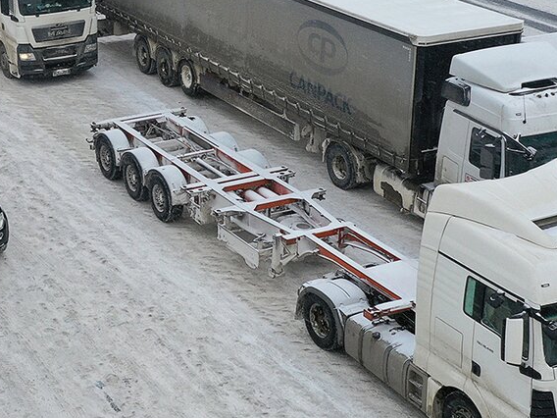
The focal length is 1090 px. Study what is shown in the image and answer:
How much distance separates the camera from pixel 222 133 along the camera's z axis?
2118 centimetres

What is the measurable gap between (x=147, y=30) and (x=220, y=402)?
47.9 feet

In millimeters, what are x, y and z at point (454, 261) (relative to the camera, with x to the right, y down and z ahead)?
(2062, 615, 12730)

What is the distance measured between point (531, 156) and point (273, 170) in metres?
4.58

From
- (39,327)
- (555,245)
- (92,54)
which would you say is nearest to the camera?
(555,245)

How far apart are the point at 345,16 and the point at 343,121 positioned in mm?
1956

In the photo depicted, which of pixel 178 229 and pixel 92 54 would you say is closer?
pixel 178 229

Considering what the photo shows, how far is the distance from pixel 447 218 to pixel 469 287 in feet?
2.97

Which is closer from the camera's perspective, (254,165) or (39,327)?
(39,327)

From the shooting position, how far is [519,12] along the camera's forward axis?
3297 cm

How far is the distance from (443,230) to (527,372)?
2034 millimetres

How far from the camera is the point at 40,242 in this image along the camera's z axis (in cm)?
1864

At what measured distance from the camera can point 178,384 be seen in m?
14.7

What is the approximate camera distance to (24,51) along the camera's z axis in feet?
85.3

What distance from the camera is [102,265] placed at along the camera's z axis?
17.9 m

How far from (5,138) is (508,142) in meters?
11.2

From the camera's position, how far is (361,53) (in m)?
19.7

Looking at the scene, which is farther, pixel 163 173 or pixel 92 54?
pixel 92 54

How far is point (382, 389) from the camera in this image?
1469cm

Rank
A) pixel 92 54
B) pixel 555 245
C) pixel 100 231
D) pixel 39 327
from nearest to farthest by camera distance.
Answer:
pixel 555 245 < pixel 39 327 < pixel 100 231 < pixel 92 54

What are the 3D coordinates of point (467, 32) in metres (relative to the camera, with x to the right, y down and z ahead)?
(3.27, -3.04, 18.90)

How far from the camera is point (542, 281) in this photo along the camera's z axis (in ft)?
38.2

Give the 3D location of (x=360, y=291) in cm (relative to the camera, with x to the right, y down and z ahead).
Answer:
(117, 118, 1550)
